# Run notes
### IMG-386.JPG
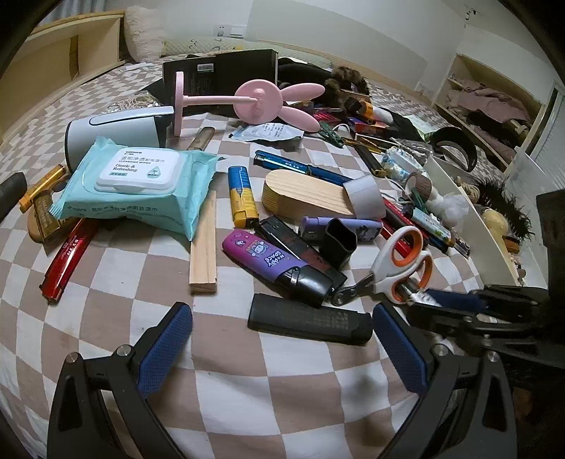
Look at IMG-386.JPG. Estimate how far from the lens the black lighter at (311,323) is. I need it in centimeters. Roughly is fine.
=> It's about 12 cm away.
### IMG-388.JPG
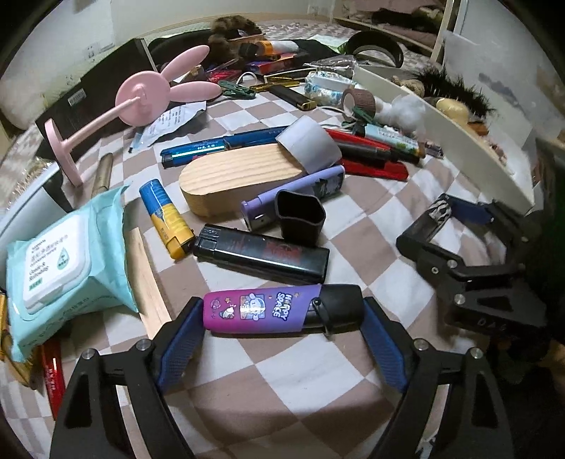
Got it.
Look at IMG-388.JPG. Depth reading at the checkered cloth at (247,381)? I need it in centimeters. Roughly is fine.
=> Maybe 9 cm.
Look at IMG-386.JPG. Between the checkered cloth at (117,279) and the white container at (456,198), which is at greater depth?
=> The white container is more distant.
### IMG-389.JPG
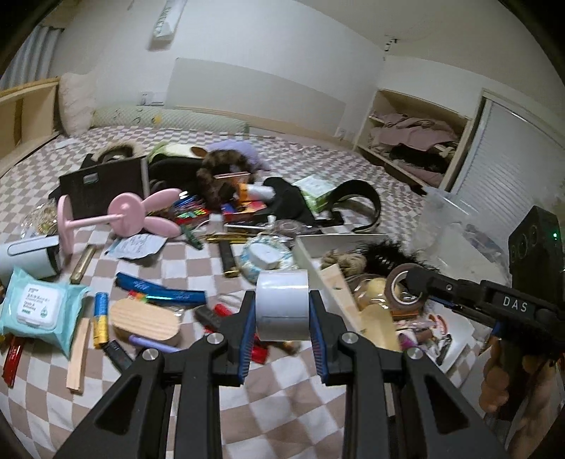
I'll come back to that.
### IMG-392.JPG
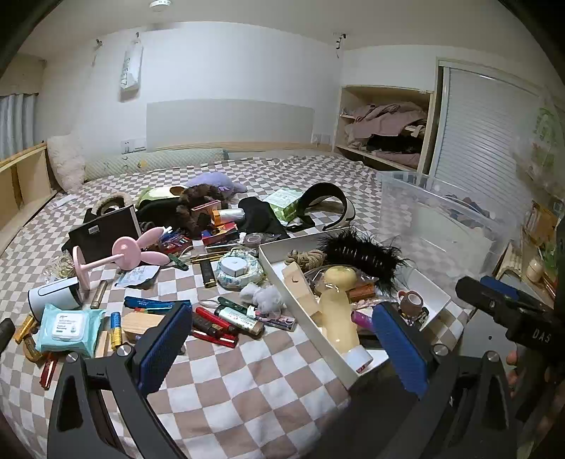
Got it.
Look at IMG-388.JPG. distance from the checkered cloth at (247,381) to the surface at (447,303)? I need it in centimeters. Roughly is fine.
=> I'd say 11 cm.
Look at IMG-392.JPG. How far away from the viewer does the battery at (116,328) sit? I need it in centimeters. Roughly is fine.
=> It's 26 cm away.
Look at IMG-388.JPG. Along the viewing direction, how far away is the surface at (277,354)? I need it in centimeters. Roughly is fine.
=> The camera is 10 cm from the surface at (277,354).
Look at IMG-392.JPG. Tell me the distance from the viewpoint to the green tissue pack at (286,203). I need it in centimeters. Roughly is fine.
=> Around 64 cm.
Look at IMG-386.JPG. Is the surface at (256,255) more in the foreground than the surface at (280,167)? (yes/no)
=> Yes.
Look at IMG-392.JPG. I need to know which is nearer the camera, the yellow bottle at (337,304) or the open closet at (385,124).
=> The yellow bottle is closer.
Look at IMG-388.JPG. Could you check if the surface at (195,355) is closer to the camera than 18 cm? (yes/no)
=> Yes.
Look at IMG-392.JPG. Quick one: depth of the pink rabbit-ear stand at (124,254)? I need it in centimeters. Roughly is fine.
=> 37 cm or so.
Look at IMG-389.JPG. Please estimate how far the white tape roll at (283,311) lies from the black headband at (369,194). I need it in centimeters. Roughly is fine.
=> Roughly 58 cm.
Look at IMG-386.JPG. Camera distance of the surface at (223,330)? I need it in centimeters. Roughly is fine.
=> Depth: 11 cm.
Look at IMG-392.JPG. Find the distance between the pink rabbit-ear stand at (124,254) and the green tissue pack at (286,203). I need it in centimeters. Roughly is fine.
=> I get 46 cm.
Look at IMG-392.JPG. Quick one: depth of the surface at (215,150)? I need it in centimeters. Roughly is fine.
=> Its depth is about 120 cm.
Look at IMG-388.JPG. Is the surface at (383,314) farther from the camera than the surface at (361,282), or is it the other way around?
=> I think the surface at (361,282).
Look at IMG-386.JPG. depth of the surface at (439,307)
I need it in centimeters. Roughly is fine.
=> The depth is 11 cm.
